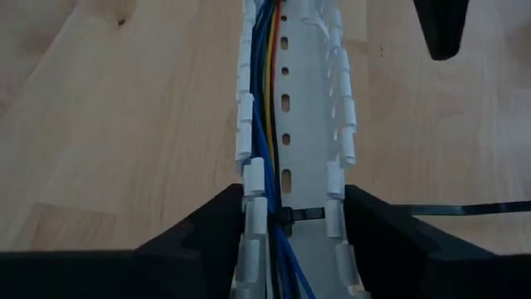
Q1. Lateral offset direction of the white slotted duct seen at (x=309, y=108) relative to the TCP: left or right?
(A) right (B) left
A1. A

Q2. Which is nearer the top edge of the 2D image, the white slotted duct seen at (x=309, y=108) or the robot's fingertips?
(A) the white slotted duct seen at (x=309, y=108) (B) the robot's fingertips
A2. A

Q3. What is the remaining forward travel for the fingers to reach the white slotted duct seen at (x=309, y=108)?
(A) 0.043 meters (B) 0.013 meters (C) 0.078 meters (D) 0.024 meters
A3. A

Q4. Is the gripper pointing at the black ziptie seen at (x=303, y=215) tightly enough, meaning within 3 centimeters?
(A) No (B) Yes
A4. B

